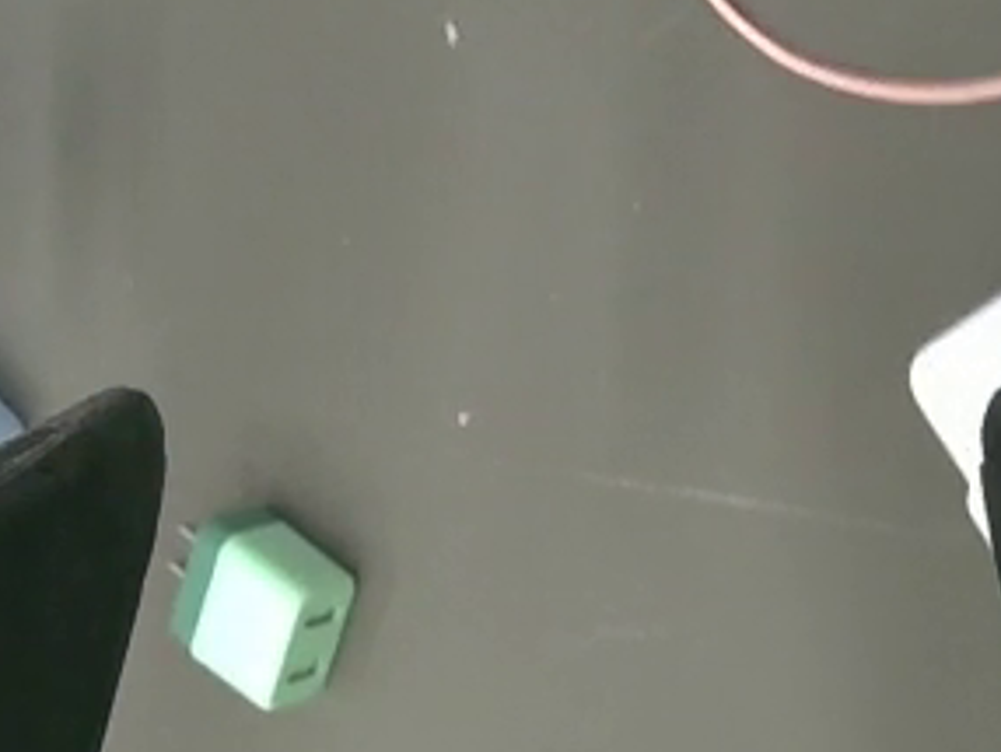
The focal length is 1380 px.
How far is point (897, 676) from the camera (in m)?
0.307
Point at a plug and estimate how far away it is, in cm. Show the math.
Pixel: (260, 617)
Opposite edges: (187, 551), (333, 660)
Apparent size = sqrt((333 - 187)^2 + (660 - 551)^2) = 182 px
Actual size ≈ 5.3 cm
Depth = focal length * actual size / apparent size = 1380 * 5.3 / 182 = 40.2 cm
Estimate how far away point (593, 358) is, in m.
0.354
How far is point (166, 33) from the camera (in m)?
0.449
